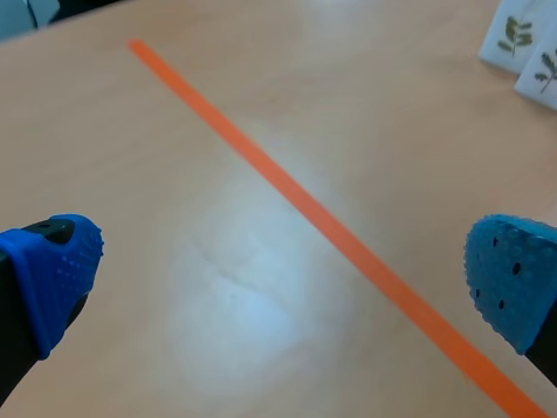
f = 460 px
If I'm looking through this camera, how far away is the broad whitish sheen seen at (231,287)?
332 mm
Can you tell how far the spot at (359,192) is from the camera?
395 mm
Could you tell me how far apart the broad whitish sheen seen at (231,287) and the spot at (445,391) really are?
156 mm
